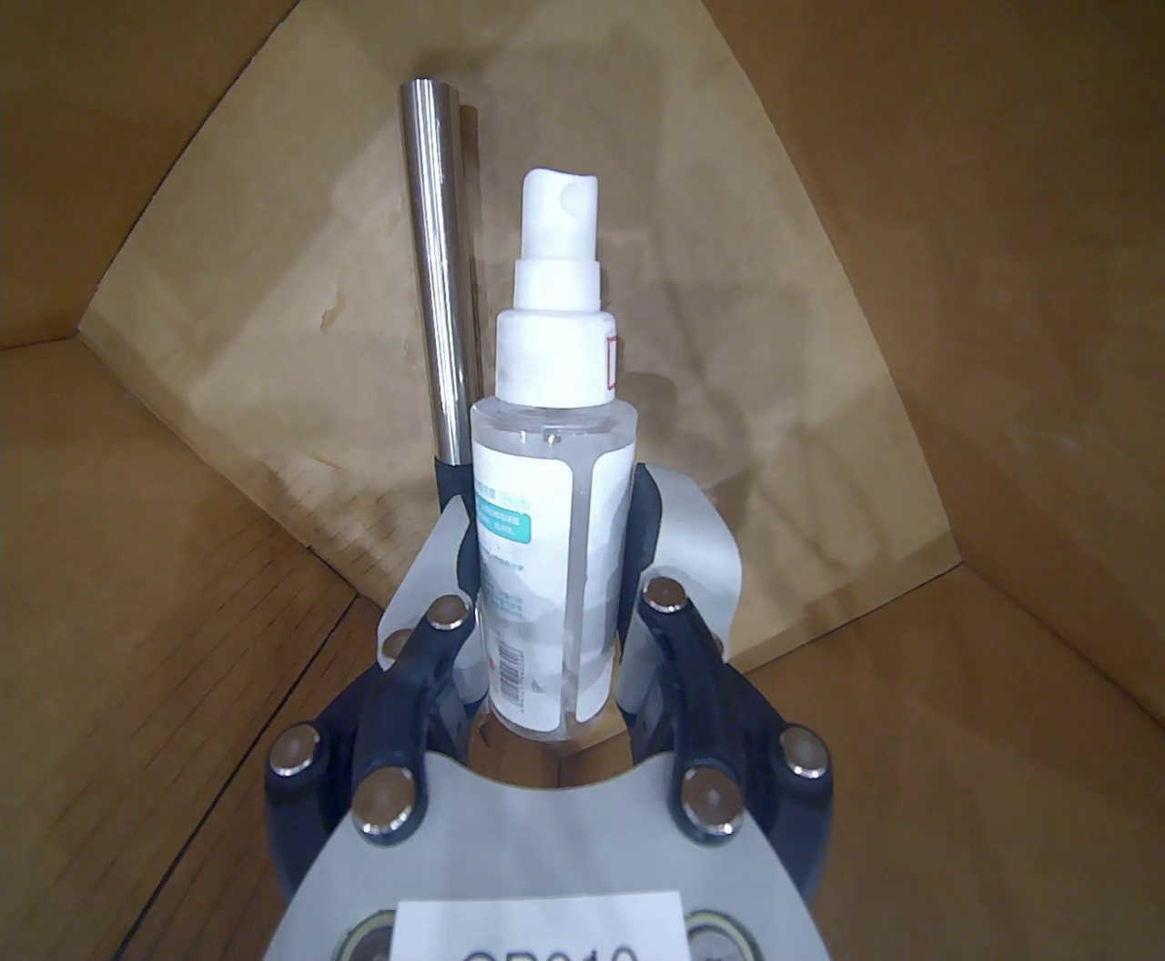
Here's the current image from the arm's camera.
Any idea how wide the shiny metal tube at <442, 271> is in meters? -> 0.018
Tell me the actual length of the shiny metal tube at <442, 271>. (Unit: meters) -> 0.111
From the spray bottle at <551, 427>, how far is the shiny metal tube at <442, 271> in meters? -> 0.074
